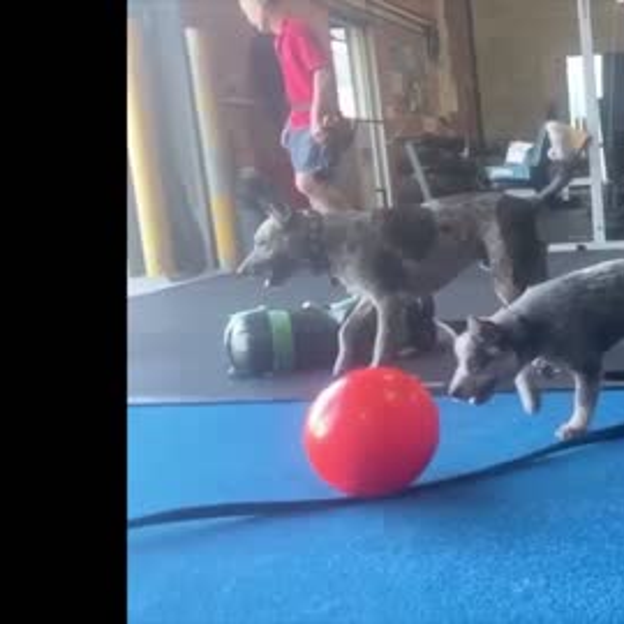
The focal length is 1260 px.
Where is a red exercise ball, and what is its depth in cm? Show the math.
Pixel: (373, 431)
Opposite edges: (313, 465), (431, 396)
Apparent span = sqrt((431 - 313)^2 + (465 - 396)^2) = 137 px
Physical span: about 23.0 cm
Depth = focal length * physical span / apparent span = 1260 * 23.0 / 137 = 211.5 cm
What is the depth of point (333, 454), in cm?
210.6
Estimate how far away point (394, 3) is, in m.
2.979
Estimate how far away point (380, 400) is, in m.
2.094
